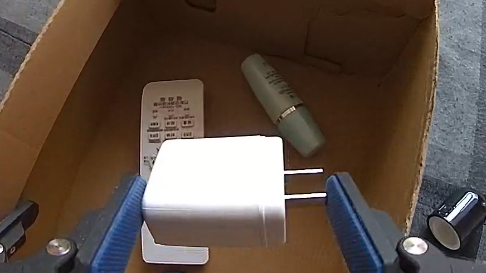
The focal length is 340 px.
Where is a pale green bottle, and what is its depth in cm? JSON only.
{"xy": [283, 104], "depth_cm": 24.2}
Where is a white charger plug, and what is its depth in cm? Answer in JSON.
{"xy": [215, 193], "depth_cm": 10.8}
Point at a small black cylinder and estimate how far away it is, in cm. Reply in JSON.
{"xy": [456, 218], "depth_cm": 19.1}
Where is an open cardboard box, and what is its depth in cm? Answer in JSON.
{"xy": [59, 59], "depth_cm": 19.1}
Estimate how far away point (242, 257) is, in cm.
22.1
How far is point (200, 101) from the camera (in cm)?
24.7
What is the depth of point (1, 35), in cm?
32.4
